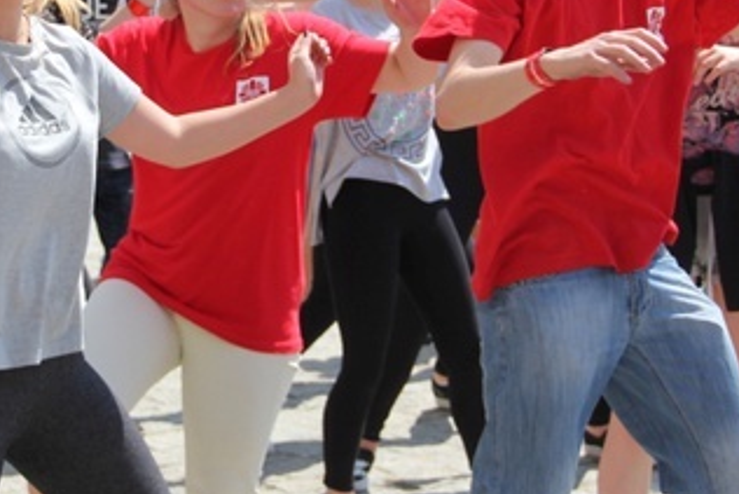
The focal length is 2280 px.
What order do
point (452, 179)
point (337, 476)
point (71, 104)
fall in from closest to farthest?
point (71, 104), point (337, 476), point (452, 179)

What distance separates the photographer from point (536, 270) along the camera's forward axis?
4.71m

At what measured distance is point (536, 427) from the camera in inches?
187

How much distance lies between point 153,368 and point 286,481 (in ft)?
7.81

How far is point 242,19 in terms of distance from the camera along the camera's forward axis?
542 cm

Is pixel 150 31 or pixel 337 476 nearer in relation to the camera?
pixel 150 31

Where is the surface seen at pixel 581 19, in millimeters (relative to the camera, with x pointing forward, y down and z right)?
(4678, -462, 429)

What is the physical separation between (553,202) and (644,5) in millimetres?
459

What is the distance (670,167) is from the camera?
15.8 feet

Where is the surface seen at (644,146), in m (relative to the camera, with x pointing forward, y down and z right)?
(4.73, -0.21, 0.56)

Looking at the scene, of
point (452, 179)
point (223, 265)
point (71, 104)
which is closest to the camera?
point (71, 104)

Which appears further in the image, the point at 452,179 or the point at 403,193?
the point at 452,179

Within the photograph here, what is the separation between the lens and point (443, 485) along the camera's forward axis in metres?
7.63

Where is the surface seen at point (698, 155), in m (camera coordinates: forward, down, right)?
(6.15, -0.24, 0.87)

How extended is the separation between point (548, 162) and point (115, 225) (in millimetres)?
2476

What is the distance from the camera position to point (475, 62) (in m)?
4.57

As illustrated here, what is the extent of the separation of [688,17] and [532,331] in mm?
760

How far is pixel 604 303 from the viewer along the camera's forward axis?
4732 millimetres

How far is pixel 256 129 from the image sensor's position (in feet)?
15.2

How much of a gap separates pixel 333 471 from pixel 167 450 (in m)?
1.40

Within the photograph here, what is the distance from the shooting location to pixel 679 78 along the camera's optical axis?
15.9 ft

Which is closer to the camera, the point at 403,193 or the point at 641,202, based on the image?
the point at 641,202

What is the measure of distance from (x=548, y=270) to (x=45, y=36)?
113 centimetres
